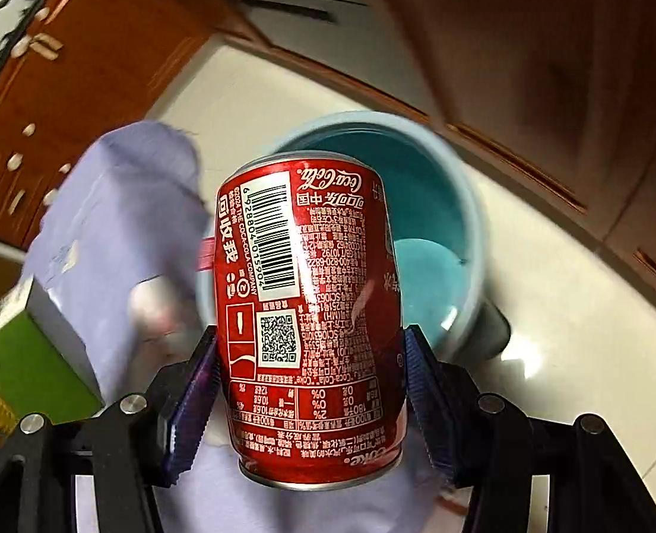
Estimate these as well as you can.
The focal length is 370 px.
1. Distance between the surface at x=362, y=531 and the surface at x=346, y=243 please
19.9 cm
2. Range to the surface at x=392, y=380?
9.7 cm
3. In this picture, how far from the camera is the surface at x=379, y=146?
29.4 cm
